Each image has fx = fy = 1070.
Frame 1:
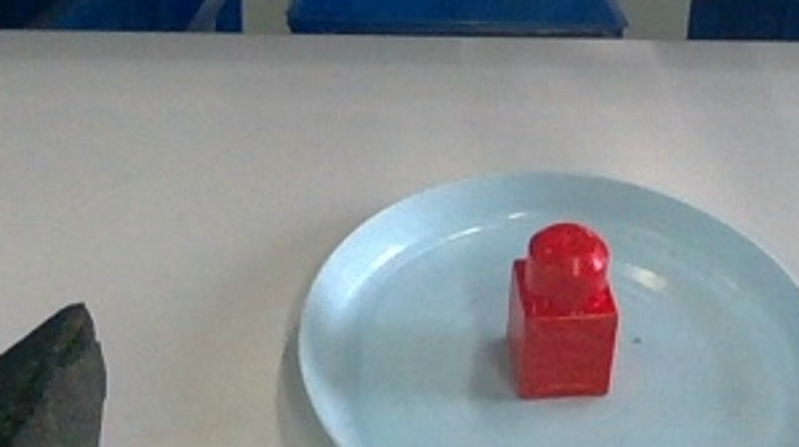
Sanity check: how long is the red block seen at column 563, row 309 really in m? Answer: 0.061 meters
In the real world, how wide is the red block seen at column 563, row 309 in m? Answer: 0.033 meters
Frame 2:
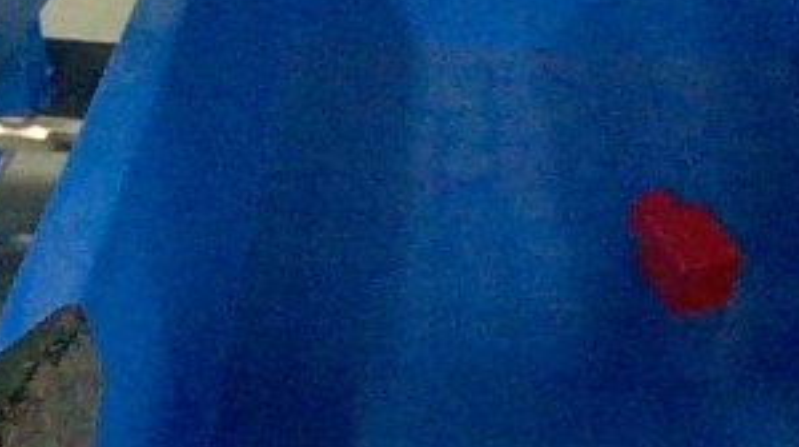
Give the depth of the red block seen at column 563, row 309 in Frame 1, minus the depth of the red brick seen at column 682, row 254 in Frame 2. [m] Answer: -0.139 meters
